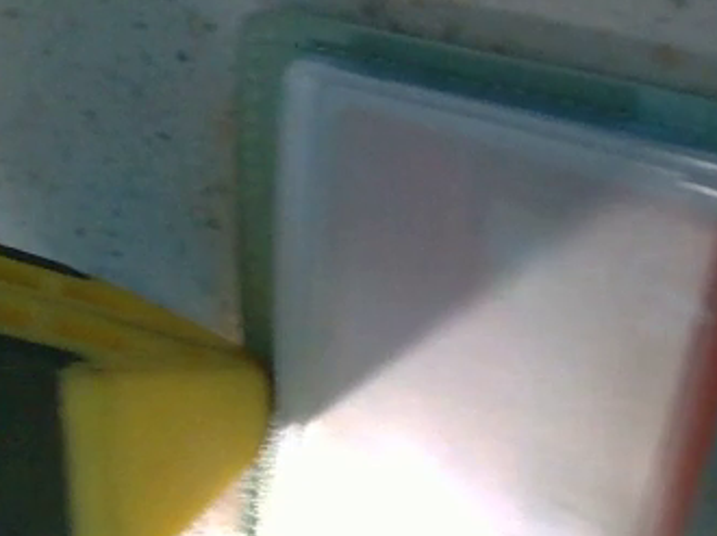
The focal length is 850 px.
Question: how far is the spot at pixel x=533, y=309 from the spot at pixel x=383, y=126 in real life
Answer: 2.9 centimetres

Question: Tell me how far into the scene the spot at pixel x=11, y=283 sits, measured from the camera.
a) 7.5 centimetres
b) 13.5 centimetres
c) 24.5 centimetres
d) 44.4 centimetres
Answer: b)

Question: Which of the spot at pixel x=22, y=161 or the spot at pixel x=533, y=309 is the shorter distance from the camera?
a) the spot at pixel x=533, y=309
b) the spot at pixel x=22, y=161
Answer: a)

Question: The spot at pixel x=644, y=432 and the spot at pixel x=22, y=161: distance?
a) 14.6 centimetres
b) 24.4 centimetres
Answer: a)

Question: Find the distance between the spot at pixel x=644, y=432 and the camera.
a) 2.1 centimetres
b) 4.3 centimetres
c) 9.0 centimetres
Answer: c)

Question: How far is the spot at pixel x=237, y=456 from where the picture was taken?
a) 8.5 centimetres
b) 13.1 centimetres
c) 20.2 centimetres
Answer: b)

Question: Give me the depth of the spot at pixel x=383, y=126.
a) 4.2 centimetres
b) 2.7 centimetres
c) 6.7 centimetres
d) 10.6 centimetres
Answer: d)

